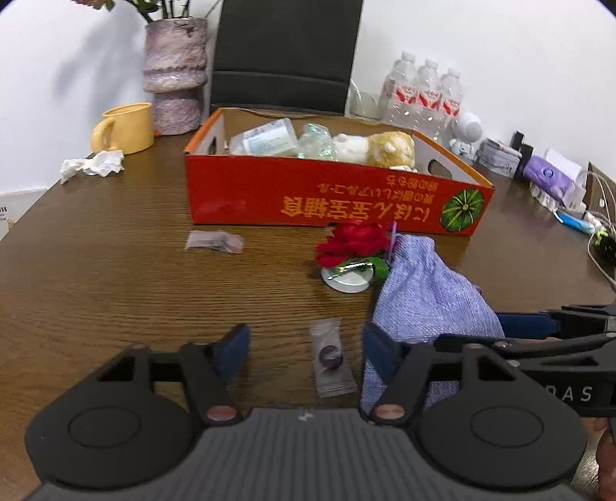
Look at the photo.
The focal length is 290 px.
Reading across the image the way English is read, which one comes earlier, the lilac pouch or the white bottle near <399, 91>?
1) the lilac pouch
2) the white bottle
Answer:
2
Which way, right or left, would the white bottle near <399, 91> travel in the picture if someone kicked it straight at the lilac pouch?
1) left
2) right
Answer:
2
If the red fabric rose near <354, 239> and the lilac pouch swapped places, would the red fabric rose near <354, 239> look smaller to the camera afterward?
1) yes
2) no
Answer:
1
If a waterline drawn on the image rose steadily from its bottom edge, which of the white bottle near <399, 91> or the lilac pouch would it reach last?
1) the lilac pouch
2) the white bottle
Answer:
2
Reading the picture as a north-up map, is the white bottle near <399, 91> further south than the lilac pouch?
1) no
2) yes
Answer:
1
